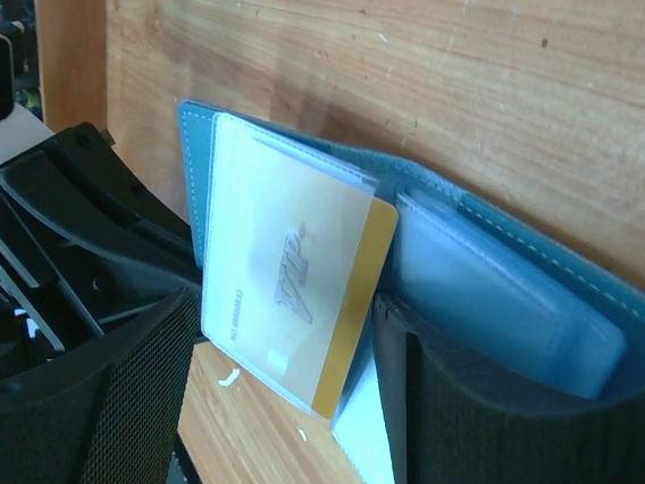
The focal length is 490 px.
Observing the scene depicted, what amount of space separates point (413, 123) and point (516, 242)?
0.147 ft

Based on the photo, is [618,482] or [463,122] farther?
[463,122]

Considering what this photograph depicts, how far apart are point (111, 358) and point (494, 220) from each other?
89 millimetres

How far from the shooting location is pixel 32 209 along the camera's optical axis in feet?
0.619

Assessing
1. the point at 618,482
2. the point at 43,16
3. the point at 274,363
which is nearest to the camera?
the point at 618,482

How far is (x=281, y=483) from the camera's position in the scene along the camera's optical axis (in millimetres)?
232

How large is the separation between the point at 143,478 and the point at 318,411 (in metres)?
0.079

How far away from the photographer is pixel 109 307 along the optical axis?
216mm

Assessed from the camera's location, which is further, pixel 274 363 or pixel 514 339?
pixel 274 363

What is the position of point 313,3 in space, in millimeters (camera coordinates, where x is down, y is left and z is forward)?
(-81, 3, 166)

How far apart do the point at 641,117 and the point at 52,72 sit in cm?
40.6

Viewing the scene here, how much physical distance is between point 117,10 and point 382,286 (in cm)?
32.5

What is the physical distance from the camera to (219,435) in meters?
0.290

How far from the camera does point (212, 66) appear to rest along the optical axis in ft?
0.769

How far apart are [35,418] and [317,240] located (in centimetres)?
9.4

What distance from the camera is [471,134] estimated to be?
12.2 centimetres

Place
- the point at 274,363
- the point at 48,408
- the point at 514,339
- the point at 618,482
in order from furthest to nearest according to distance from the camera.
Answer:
the point at 274,363 → the point at 514,339 → the point at 48,408 → the point at 618,482

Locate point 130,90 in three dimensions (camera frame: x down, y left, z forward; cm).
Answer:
(-11.0, 14.0, 34.7)

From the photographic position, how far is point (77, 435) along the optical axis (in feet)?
0.228

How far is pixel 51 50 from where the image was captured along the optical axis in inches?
14.37

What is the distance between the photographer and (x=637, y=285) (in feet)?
0.317

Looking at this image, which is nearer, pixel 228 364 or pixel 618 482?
pixel 618 482

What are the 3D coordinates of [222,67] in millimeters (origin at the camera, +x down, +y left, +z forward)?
(-82, 48, 227)
